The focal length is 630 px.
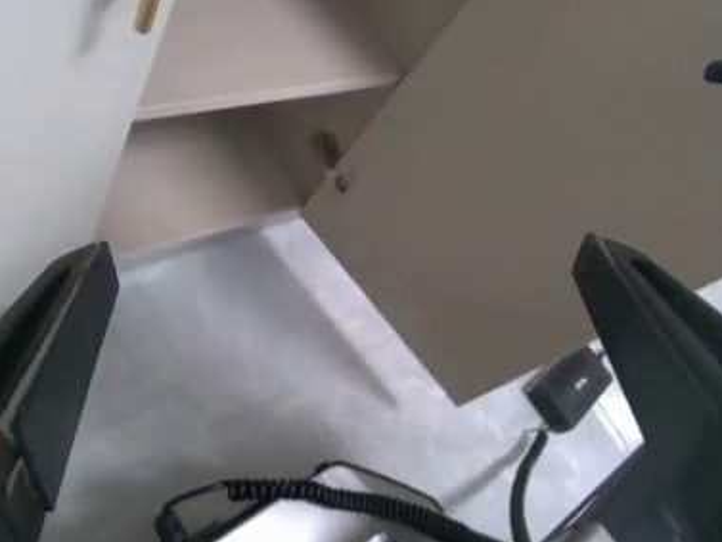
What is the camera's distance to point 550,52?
2.042ft

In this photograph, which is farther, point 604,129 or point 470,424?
point 470,424

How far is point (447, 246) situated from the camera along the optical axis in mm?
790

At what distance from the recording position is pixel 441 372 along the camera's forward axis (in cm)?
88.7

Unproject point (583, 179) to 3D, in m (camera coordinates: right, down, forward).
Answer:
(0.224, -0.093, 0.661)

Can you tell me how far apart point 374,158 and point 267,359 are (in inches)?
13.55

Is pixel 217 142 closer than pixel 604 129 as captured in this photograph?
No

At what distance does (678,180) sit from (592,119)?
0.097 m

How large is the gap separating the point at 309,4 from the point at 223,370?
19.55 inches

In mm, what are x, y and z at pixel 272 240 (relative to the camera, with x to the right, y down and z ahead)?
(-147, -51, 1031)

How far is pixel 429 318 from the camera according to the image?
2.802 ft

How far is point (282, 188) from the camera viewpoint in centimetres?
92.6

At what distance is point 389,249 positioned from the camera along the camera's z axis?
2.769ft

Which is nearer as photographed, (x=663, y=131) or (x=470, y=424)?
(x=663, y=131)

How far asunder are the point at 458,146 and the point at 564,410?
0.673 metres

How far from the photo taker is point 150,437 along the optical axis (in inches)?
30.86

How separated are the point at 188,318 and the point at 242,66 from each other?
395 mm

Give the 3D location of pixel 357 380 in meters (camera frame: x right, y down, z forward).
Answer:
(-0.008, 0.177, 1.016)

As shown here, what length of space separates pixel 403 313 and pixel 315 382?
19.3 cm

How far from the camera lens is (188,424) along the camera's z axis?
2.694 ft

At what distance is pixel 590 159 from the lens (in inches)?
25.48
